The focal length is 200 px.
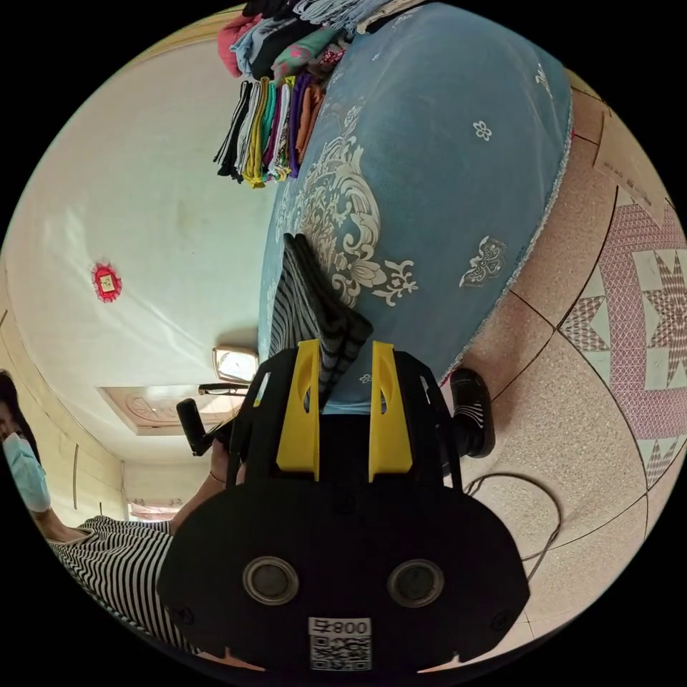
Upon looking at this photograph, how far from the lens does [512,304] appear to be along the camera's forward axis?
1.807 ft

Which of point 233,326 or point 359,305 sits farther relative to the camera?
point 233,326

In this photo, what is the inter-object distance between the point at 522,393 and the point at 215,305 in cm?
170.2

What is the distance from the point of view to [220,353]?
4.580 ft

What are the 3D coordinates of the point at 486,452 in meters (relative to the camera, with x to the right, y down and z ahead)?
(0.555, 0.410, 0.614)

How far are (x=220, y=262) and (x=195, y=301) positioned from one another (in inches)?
12.93

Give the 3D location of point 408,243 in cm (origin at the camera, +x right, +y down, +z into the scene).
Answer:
(8.0, -13.2, 22.6)

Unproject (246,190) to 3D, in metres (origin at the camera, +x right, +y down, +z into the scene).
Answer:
(-0.518, -0.823, 0.777)

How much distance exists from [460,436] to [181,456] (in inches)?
156.35

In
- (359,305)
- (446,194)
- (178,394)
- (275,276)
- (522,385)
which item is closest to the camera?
(446,194)

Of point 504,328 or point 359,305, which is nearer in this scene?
point 359,305

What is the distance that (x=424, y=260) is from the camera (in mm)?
243

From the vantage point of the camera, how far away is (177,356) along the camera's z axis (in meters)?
1.298

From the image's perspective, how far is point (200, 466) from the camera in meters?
2.691

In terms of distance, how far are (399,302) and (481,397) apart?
642mm

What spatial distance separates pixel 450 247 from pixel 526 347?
56.2 cm

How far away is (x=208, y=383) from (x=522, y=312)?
2272mm

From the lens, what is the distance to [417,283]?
0.874ft

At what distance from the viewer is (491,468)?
0.634 meters

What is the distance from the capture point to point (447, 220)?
8.17 inches

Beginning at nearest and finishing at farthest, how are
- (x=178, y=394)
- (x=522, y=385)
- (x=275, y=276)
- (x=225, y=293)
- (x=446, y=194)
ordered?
(x=446, y=194) → (x=522, y=385) → (x=275, y=276) → (x=225, y=293) → (x=178, y=394)

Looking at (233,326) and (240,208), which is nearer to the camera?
(240,208)

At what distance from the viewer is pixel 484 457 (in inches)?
26.56
